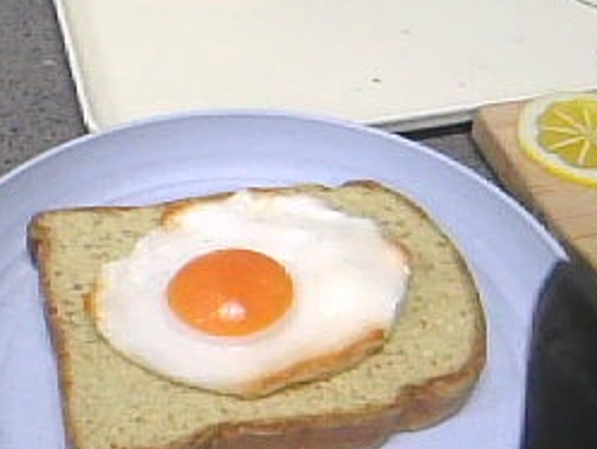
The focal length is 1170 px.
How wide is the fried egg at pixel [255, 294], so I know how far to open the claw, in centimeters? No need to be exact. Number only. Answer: 10
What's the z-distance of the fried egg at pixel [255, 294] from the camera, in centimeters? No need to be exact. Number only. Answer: 37
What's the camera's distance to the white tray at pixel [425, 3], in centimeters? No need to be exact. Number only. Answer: 58
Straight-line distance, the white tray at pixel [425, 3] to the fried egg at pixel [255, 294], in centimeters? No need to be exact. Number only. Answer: 25
